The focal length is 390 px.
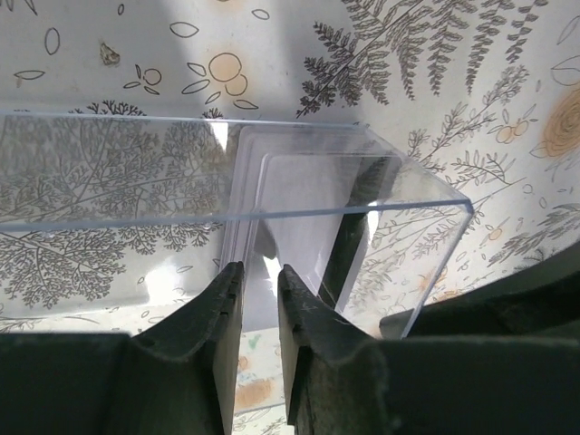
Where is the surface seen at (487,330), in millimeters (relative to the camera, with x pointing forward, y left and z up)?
(133, -65, -38)

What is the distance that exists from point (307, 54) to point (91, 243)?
11.0 centimetres

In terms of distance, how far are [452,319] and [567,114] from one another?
5.73 inches

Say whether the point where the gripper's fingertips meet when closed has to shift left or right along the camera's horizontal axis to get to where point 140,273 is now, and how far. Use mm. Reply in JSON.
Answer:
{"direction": "left", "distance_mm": 54}

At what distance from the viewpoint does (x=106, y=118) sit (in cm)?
12.6

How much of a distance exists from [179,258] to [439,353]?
0.493ft

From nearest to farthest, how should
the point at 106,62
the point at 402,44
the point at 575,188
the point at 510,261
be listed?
the point at 106,62 < the point at 402,44 < the point at 575,188 < the point at 510,261

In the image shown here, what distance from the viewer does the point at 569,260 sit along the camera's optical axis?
0.113 metres

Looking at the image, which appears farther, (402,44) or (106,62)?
(402,44)

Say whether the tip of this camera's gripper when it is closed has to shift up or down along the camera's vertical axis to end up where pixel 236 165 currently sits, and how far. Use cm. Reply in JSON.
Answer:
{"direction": "up", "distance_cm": 4.1}

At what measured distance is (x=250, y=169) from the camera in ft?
0.501

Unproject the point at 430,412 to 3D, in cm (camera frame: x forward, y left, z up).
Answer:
(3.1, -1.1, -1.5)

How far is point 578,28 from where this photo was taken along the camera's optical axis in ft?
0.597

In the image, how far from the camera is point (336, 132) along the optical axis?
0.160 meters

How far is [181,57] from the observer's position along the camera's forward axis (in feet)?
0.410

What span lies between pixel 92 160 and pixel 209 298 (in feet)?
0.229

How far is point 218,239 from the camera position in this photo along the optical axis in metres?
0.173

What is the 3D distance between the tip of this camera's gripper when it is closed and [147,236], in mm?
50

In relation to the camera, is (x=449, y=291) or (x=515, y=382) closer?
(x=515, y=382)

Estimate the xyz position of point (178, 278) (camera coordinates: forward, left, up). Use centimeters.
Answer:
(17.7, 5.2, -2.8)

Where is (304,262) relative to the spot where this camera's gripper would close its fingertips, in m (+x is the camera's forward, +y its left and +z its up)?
(0.041, -0.019, -0.001)

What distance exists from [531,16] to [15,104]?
7.83 inches

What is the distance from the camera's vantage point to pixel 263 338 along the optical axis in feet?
0.749

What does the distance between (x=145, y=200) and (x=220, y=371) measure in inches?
3.49

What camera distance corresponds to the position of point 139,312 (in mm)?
181

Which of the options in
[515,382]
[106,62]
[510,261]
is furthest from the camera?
[510,261]

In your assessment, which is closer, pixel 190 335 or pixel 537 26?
pixel 190 335
